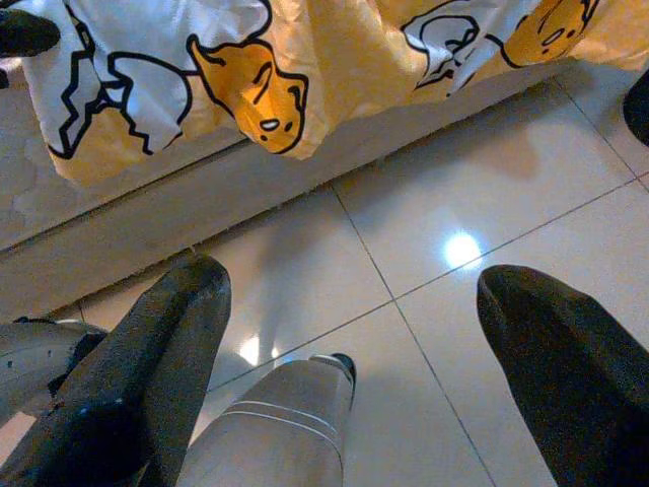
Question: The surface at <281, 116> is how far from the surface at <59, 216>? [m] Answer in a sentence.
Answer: distance from the surface at <59, 216> to the surface at <281, 116> is roughly 0.323 meters

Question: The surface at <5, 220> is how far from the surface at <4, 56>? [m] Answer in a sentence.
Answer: distance from the surface at <4, 56> to the surface at <5, 220> is roughly 0.252 meters

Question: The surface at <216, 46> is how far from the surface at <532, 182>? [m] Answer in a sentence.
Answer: distance from the surface at <532, 182> to the surface at <216, 46> is roughly 0.626 meters

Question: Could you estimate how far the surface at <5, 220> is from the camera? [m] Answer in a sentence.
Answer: The camera depth at the surface at <5, 220> is 0.486 meters.

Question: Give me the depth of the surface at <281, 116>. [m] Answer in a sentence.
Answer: The camera is separated from the surface at <281, 116> by 0.417 meters.

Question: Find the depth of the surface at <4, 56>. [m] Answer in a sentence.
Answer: The camera is separated from the surface at <4, 56> by 0.311 meters.

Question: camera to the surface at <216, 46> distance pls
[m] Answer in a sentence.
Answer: The camera sees the surface at <216, 46> at a depth of 0.373 meters.

